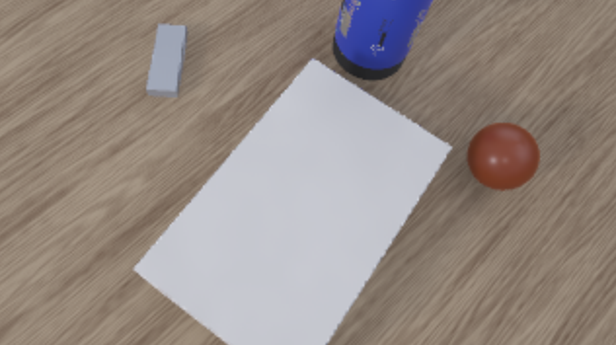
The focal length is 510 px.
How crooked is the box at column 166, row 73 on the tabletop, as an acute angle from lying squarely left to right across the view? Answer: 88°.
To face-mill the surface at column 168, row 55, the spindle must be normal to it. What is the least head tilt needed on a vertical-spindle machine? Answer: 0°.
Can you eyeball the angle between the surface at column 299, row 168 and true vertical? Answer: 90°.
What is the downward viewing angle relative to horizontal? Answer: 68°.
